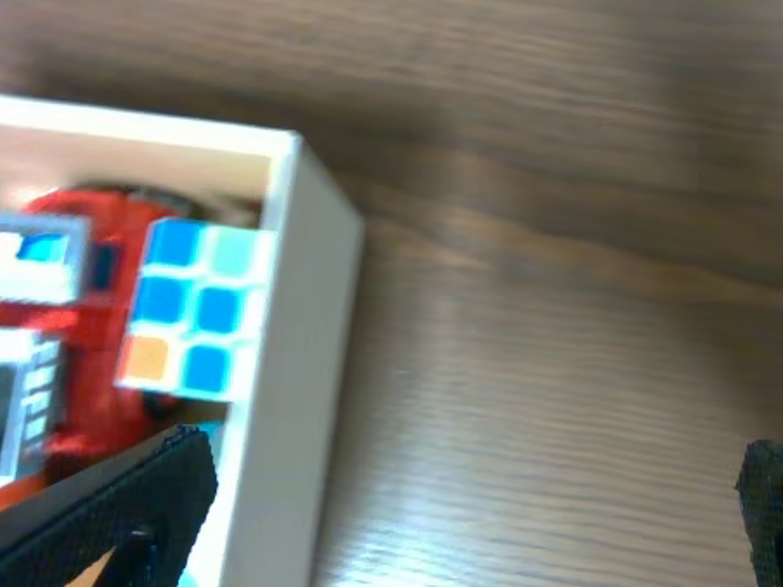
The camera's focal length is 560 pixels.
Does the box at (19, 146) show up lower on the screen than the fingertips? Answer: No.
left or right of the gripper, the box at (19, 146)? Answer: Left.
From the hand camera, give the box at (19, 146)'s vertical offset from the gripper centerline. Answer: 3.4 cm up.
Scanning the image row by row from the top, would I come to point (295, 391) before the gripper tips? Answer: Yes.
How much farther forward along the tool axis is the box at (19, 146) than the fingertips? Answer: 10.8 cm.
